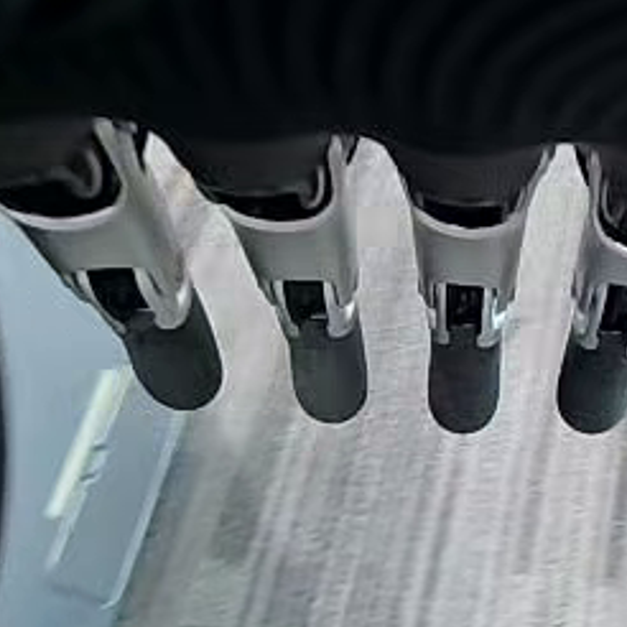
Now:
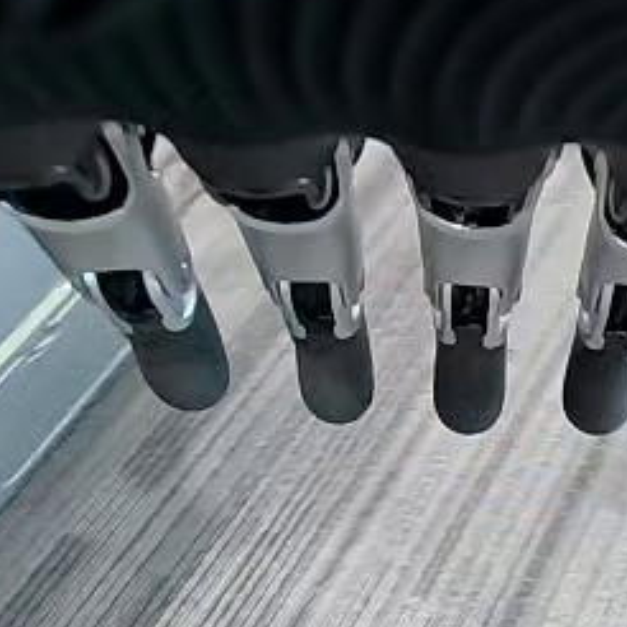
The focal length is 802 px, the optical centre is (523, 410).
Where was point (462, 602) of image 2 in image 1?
[563, 565]
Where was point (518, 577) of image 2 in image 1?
[606, 523]
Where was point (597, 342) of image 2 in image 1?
on the gripper
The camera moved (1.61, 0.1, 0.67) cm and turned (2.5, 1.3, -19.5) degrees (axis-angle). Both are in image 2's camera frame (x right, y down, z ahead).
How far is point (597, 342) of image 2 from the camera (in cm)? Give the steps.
Match in image 1: it moves with the camera, so can't triangulate
Depth ≈ 13.8 cm
